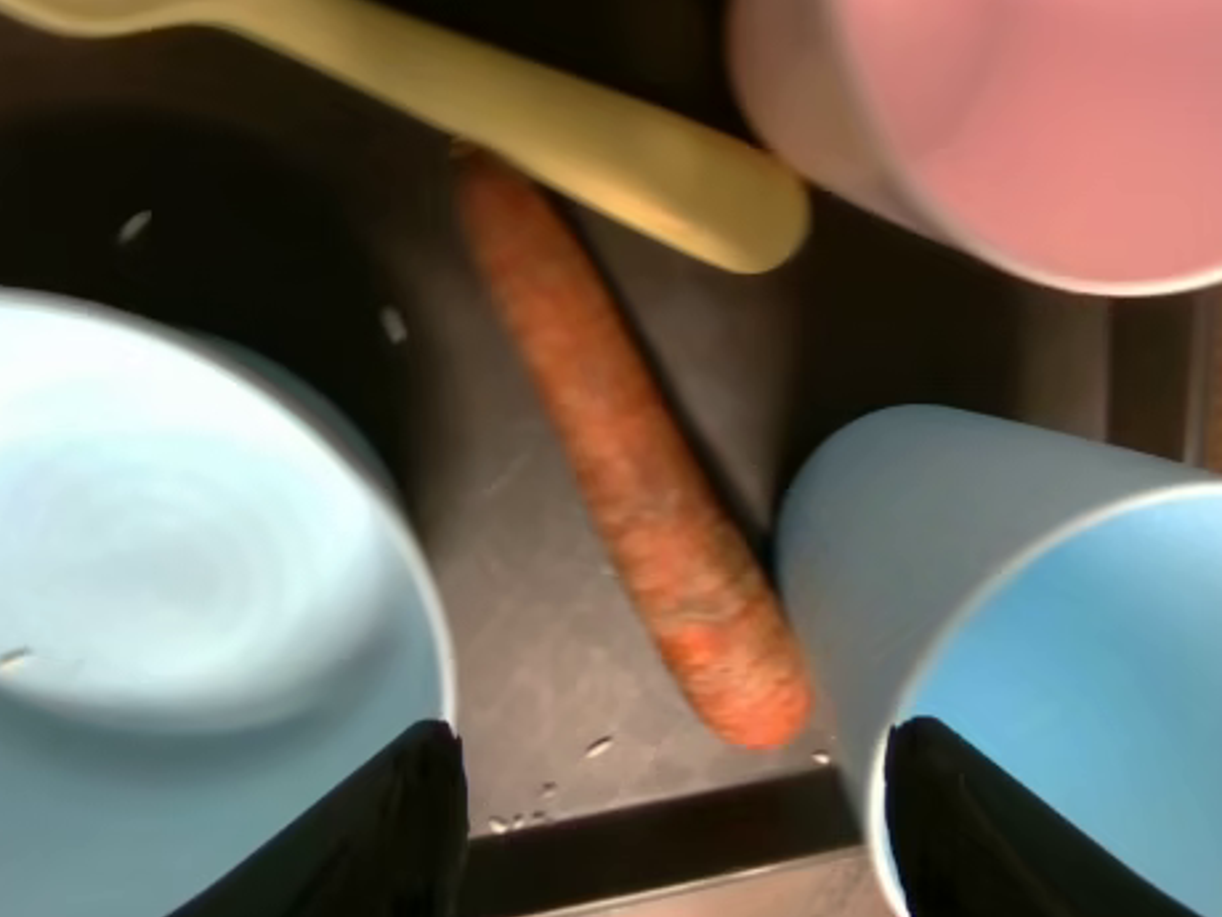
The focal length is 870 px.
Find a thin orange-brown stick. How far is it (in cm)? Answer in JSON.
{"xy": [689, 567], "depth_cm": 16.0}
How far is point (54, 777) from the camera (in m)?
0.18
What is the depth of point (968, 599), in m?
0.10
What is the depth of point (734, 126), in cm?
16.0
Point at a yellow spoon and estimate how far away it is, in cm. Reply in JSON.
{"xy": [670, 176], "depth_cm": 15.3}
